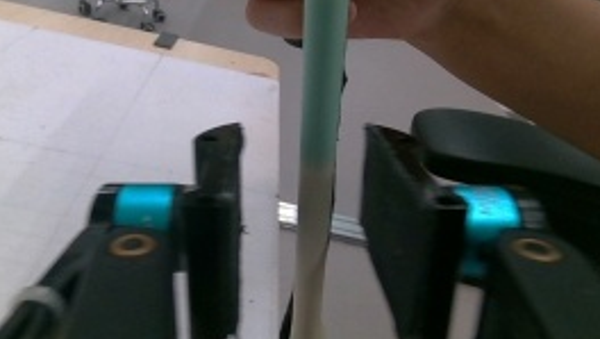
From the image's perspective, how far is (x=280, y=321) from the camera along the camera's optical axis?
25.0 centimetres

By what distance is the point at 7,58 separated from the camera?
0.39 meters

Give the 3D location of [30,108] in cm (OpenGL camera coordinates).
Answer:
(-19.8, 4.5, -34.3)

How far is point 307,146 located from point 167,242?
0.03m

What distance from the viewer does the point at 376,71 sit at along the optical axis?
2542 mm

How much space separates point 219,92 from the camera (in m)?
0.44

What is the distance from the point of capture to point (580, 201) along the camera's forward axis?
34.5 cm

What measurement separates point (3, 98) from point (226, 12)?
8.117 ft

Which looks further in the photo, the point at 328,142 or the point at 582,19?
the point at 582,19

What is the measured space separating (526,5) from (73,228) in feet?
0.85

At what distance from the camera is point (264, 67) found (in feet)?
1.75

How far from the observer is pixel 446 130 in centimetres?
38.2

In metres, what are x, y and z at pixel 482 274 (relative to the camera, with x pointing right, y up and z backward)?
(0.029, -0.016, -0.082)

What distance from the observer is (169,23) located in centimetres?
230.3

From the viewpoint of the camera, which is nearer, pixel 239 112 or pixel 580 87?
pixel 580 87

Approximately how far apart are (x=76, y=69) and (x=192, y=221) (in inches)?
15.16

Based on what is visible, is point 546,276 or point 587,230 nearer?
point 546,276

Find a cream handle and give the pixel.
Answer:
(307, 324)
